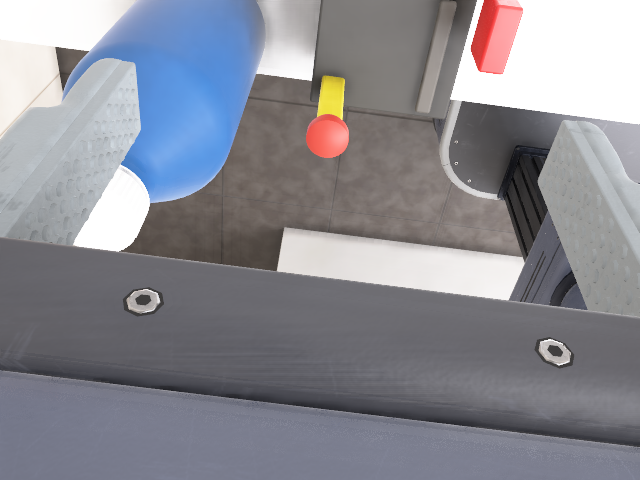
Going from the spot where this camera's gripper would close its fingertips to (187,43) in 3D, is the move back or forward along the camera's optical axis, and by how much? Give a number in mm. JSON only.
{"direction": "forward", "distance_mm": 183}

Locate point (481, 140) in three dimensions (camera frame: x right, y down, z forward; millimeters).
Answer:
(324, -200, 1204)

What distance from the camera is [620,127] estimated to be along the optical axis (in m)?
1.169

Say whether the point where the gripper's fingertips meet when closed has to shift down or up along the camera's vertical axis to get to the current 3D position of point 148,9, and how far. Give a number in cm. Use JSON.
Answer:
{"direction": "up", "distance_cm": 11.1}

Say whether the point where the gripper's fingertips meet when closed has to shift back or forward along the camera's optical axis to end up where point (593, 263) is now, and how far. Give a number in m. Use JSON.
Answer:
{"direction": "back", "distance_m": 0.031}

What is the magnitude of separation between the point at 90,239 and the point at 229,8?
8.07 inches

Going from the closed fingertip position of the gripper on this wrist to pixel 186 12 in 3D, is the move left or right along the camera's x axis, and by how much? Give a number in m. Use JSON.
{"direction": "left", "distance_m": 0.090}

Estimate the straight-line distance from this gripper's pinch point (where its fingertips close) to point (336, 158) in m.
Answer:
1.392

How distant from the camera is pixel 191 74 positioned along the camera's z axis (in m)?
0.328

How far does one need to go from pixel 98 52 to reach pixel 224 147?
8.4cm

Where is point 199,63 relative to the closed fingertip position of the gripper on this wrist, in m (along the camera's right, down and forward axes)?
(-0.075, -0.068, 0.177)

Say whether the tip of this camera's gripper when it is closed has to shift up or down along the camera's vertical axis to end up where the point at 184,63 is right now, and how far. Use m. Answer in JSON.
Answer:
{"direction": "up", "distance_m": 0.065}

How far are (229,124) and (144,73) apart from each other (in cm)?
5.7

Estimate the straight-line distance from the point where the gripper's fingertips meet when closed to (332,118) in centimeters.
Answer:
20.5

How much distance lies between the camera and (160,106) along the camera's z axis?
315mm

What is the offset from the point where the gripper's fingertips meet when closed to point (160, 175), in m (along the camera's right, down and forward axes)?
(-0.091, -0.003, 0.156)

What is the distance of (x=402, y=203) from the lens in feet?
5.308

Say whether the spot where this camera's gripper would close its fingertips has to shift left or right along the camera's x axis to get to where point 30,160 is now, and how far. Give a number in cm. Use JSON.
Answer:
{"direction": "left", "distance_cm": 6.2}

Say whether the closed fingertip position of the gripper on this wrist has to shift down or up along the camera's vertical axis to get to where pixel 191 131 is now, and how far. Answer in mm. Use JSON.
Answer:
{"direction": "up", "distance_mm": 28}

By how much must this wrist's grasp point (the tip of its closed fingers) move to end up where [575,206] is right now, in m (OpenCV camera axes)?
(0.053, 0.023, -0.019)
